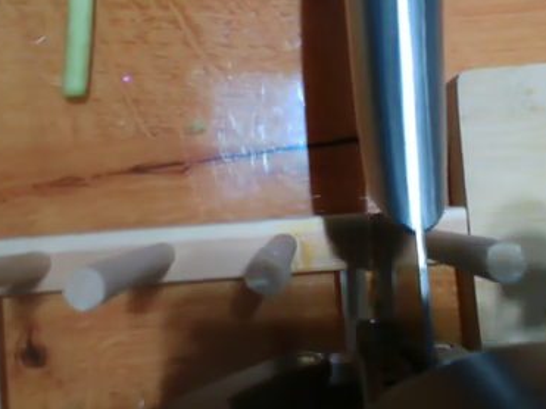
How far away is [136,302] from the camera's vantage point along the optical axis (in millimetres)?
247

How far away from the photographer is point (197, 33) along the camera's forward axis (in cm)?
24.9

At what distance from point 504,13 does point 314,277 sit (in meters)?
0.122

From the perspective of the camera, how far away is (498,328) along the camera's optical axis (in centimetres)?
22.9

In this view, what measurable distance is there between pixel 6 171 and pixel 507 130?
0.595ft

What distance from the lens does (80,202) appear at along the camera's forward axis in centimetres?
24.8

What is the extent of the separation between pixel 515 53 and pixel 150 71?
0.137 meters

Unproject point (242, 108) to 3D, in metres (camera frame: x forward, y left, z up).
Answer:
(0.249, 0.012, 0.036)

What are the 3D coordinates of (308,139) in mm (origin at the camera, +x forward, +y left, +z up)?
(249, -13, 25)

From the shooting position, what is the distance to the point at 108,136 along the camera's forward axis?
248 millimetres

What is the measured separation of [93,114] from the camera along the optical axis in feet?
0.814

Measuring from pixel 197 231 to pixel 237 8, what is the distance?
0.282ft

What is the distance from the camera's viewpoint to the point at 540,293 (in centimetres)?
22.9

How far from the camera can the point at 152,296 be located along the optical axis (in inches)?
9.72

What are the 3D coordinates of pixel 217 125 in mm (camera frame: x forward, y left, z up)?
(248, 21, 30)

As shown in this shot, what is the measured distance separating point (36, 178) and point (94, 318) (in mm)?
56

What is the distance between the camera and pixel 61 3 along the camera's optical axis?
249mm
